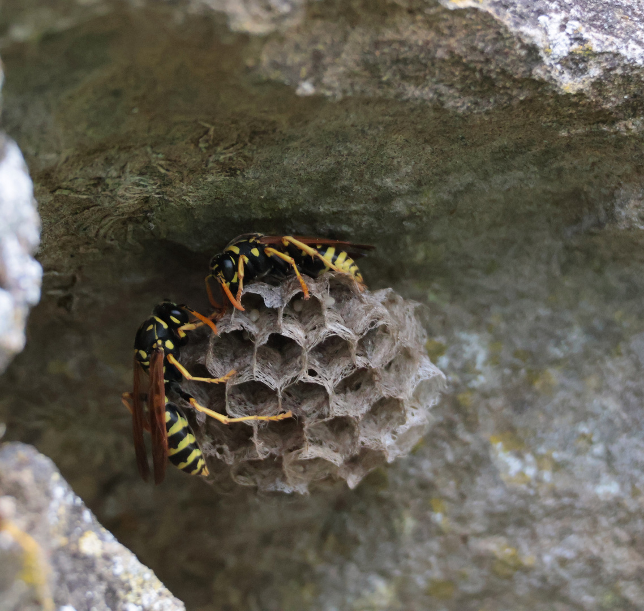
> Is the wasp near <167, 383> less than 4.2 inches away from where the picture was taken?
Yes.
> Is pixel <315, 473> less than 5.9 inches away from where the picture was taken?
Yes.
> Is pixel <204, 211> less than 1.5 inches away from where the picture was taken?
No.
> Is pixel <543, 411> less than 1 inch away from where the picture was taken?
No.
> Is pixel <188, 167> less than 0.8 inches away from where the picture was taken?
No.
